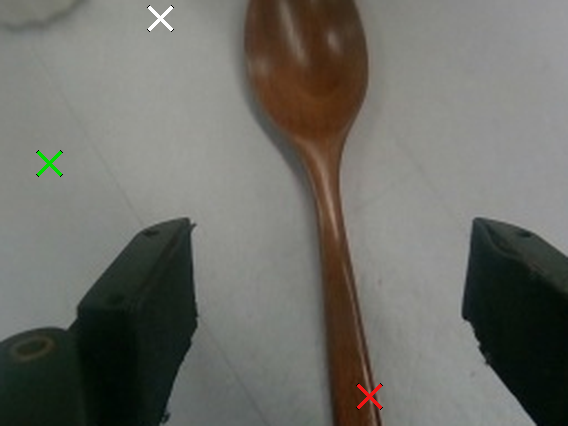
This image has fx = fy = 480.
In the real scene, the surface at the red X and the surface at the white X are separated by 0.153 meters, point to point.
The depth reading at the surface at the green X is 0.173 meters.
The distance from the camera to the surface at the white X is 0.180 meters.
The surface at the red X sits 0.156 meters from the camera.
